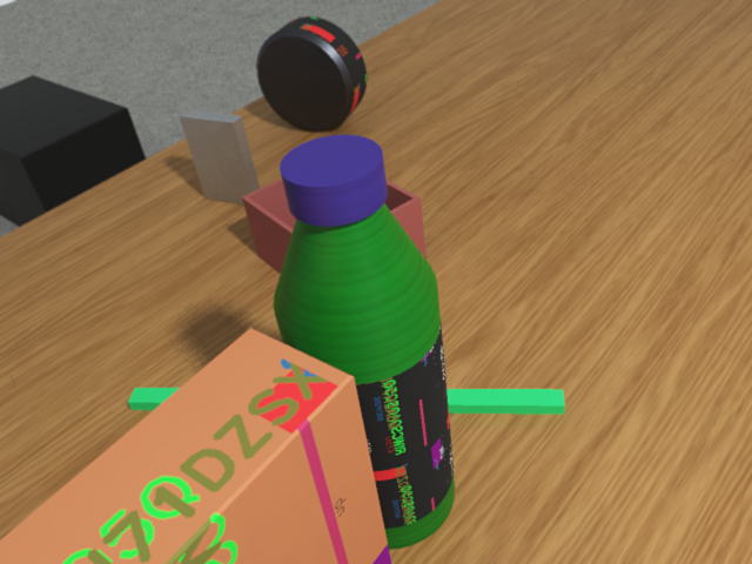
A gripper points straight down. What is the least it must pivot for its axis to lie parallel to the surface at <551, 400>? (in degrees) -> 87 degrees
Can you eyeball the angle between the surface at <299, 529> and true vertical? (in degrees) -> 0 degrees
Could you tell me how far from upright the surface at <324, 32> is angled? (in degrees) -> 61 degrees
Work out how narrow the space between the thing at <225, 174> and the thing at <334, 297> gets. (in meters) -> 0.231 m
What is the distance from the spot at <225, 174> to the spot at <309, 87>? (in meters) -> 0.110 m
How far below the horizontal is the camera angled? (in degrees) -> 38 degrees
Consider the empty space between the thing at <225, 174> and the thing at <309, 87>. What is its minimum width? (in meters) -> 0.097 m
